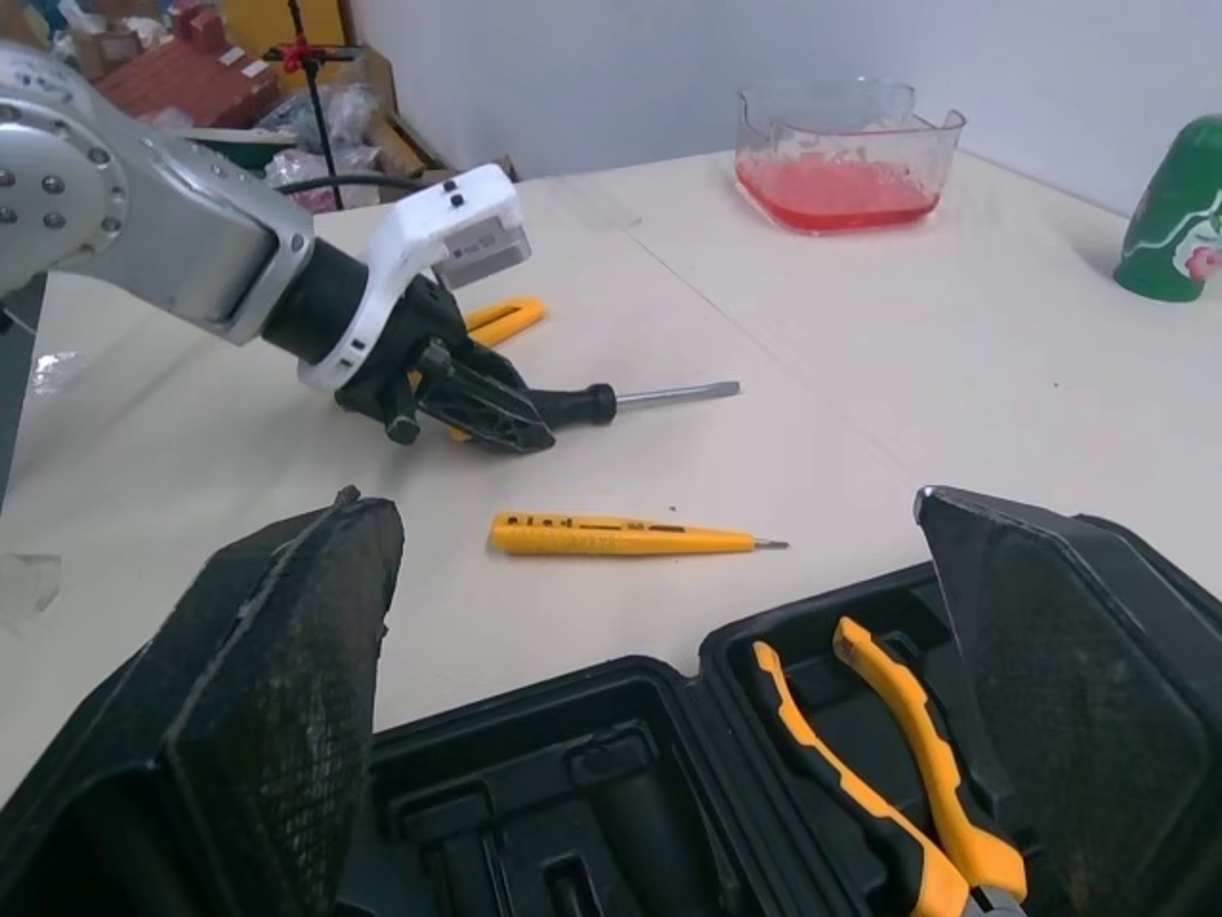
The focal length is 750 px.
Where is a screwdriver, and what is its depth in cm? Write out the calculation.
Pixel: (520, 533)
Endpoints: (491, 532), (766, 539)
Span in pixels = √((766 - 491)² + (539 - 532)²) = 275 px
Real span ≈ 11.8 cm
Depth = focal length × real span / span in pixels = 750 × 11.8 / 275 = 32.2 cm
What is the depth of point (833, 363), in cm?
43.6
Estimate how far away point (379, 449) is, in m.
0.370
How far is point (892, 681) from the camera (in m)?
0.243
